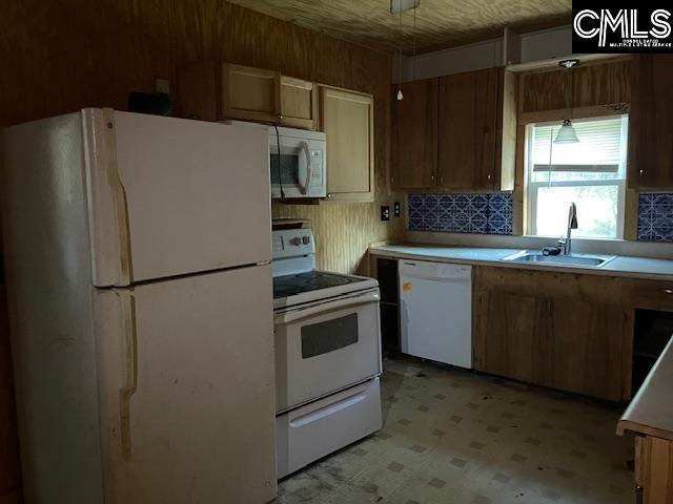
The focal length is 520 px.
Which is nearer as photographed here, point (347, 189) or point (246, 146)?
point (246, 146)

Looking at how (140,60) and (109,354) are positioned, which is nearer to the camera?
(109,354)

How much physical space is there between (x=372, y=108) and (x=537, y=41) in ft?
4.05

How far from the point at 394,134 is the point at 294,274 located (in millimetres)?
1689

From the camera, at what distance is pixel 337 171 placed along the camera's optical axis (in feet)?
10.9

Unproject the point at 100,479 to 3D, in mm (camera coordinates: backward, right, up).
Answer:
(-1727, -779, -751)

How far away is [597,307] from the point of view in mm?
3014

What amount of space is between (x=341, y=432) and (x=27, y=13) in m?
2.35

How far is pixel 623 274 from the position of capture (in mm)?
2889

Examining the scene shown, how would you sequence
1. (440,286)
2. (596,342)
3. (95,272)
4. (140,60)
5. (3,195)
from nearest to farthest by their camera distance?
(95,272)
(3,195)
(140,60)
(596,342)
(440,286)

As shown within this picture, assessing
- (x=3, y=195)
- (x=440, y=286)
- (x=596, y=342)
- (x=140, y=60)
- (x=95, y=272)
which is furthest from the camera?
(x=440, y=286)

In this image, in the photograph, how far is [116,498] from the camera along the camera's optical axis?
1.70 meters

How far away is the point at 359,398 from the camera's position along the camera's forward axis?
2717 mm

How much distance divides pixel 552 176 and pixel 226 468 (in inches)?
115

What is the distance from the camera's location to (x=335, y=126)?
10.7 ft

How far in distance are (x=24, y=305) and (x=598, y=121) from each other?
135 inches

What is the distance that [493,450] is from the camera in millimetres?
2625

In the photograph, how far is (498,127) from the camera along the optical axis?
141 inches

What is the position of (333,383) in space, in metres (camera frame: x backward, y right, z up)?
(-2.56, -0.01, -0.65)

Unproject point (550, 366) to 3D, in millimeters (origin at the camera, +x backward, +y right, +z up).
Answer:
(-3227, 1320, -710)

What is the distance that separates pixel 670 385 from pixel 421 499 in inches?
50.2

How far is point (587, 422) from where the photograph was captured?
2.91 m

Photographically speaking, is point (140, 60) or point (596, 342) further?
point (596, 342)
